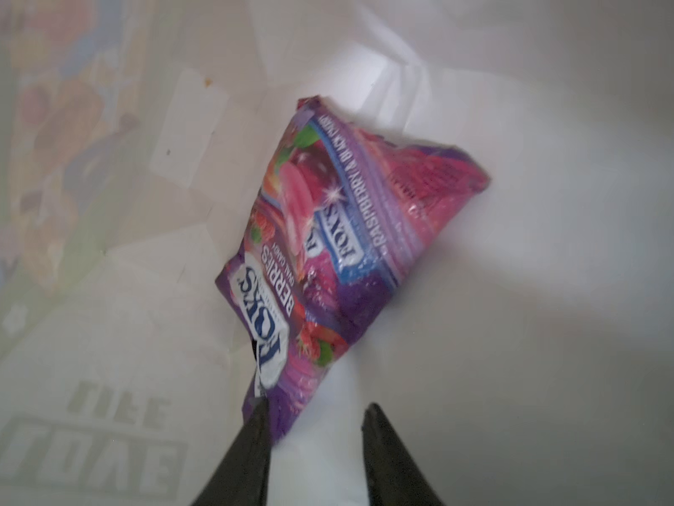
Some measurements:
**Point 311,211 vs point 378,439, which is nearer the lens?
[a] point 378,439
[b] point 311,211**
[a] point 378,439

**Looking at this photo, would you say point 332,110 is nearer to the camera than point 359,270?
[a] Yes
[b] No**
[b] No

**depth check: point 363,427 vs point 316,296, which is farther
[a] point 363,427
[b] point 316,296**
[b] point 316,296

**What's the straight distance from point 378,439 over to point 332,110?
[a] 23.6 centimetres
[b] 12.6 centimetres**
[b] 12.6 centimetres

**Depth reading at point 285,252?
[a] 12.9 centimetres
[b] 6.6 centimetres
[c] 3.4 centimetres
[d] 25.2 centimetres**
[a] 12.9 centimetres

